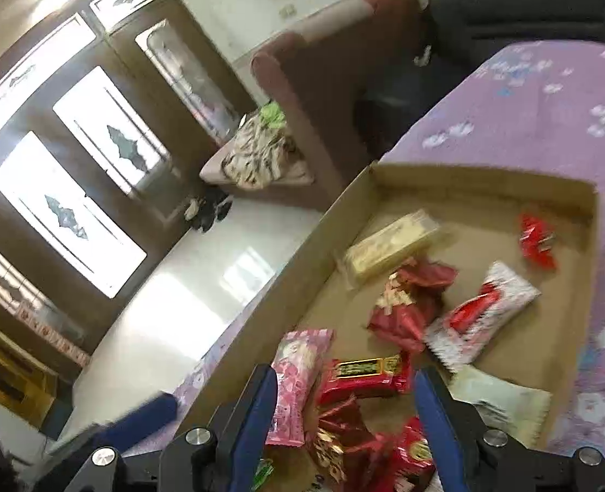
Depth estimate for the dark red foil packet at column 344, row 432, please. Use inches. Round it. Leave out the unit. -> 6
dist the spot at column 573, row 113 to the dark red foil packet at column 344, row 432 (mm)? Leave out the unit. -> 395
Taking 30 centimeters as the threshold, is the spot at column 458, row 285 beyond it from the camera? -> nope
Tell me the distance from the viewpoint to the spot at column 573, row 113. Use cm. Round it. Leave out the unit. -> 26
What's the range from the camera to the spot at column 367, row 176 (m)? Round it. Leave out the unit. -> 0.30
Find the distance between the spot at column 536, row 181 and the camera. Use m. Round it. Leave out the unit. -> 0.19
